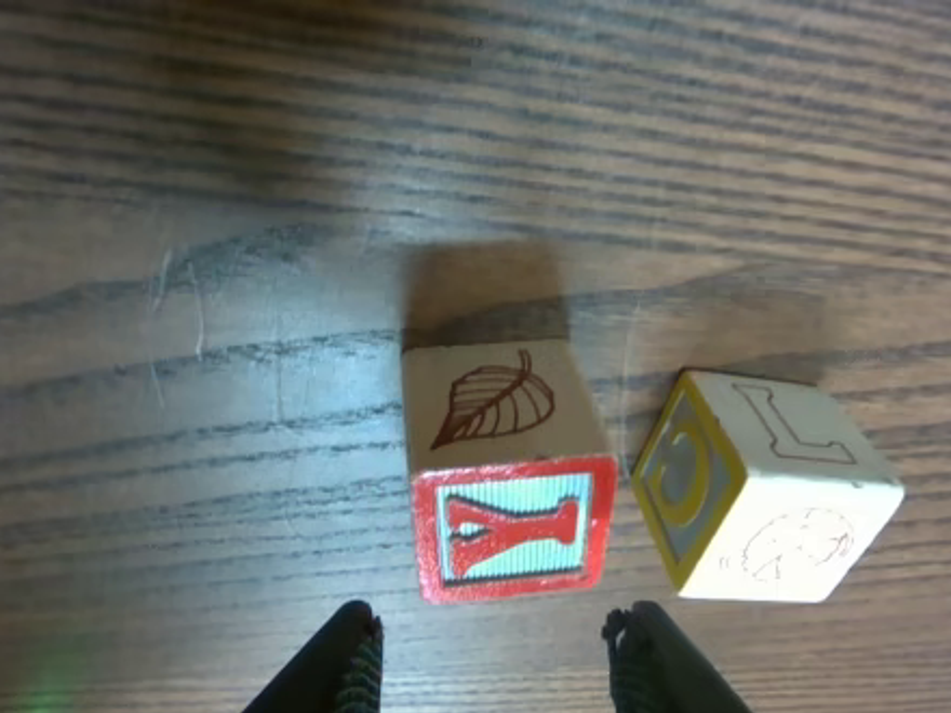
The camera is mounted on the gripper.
Q1. Measured horizontally, which is nearer the left border of the photo: the whitish wooden cube at (764,482) or the small red-framed wooden cube at (511,456)?
A1. The small red-framed wooden cube

Q2. Which would survive longer if the image were gradually cropped from the right: the small red-framed wooden cube at (511,456) or the whitish wooden cube at (764,482)?
A2. The small red-framed wooden cube

